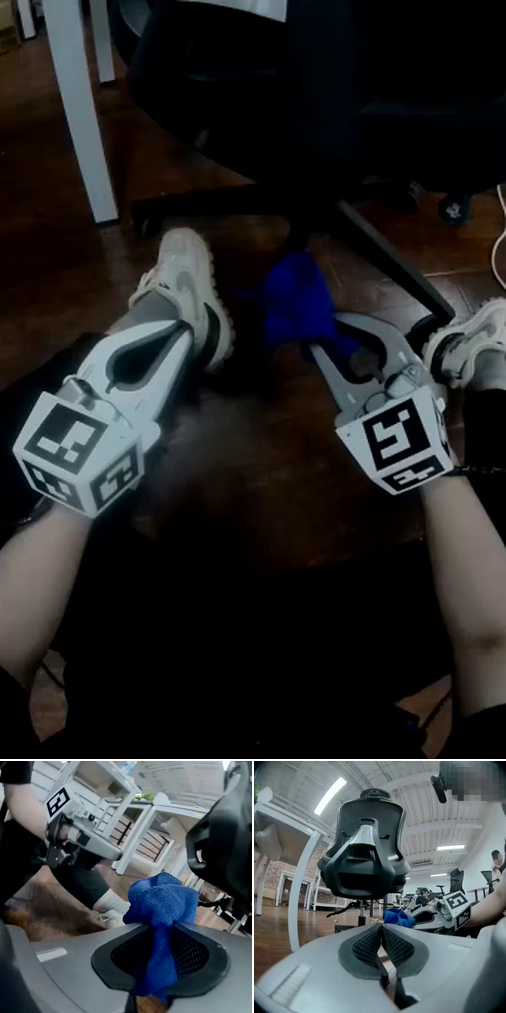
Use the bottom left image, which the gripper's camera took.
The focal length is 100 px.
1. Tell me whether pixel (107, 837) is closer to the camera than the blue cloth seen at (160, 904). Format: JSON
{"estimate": false}
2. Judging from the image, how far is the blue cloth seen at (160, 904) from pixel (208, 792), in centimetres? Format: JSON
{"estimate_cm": 393.7}
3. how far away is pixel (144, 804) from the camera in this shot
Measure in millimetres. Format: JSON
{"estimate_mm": 827}
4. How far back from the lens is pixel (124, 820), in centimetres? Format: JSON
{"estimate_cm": 197.1}
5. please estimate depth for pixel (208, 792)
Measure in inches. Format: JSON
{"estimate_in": 62.1}
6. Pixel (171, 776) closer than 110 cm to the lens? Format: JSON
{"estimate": false}
